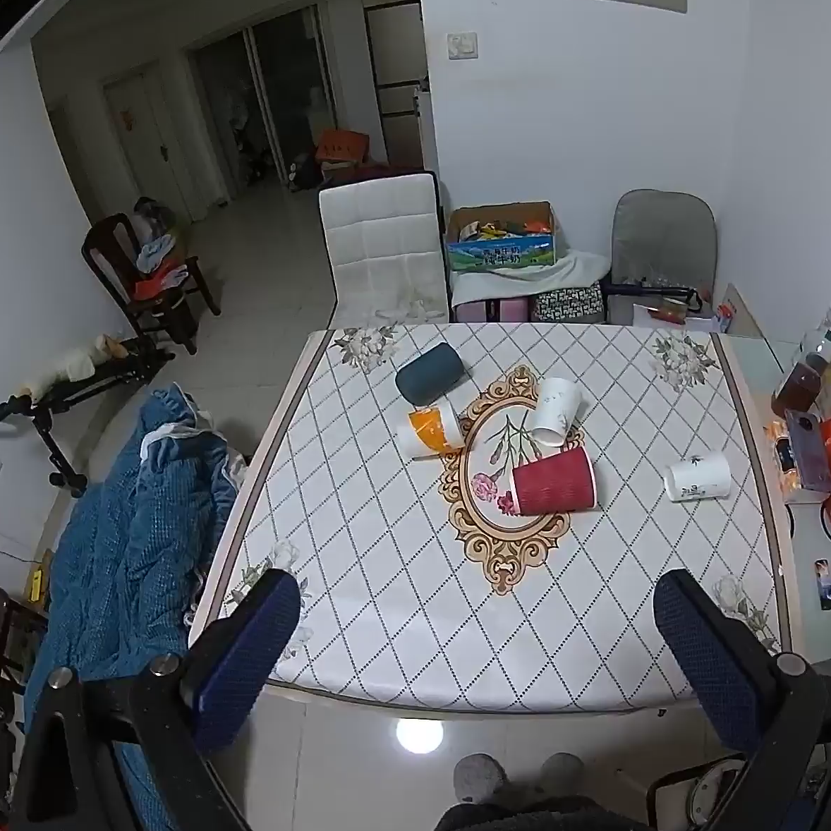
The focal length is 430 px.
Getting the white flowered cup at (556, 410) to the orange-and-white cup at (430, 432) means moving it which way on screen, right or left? left
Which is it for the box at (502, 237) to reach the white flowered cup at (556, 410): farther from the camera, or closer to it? closer
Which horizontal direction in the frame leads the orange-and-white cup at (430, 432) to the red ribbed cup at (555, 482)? right
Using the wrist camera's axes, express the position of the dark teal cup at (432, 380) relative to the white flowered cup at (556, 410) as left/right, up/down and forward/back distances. left: 192 millimetres, up: 55 millimetres and forward: 71 millimetres
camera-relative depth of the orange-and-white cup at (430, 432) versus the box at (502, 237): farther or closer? closer
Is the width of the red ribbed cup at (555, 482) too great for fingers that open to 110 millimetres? no
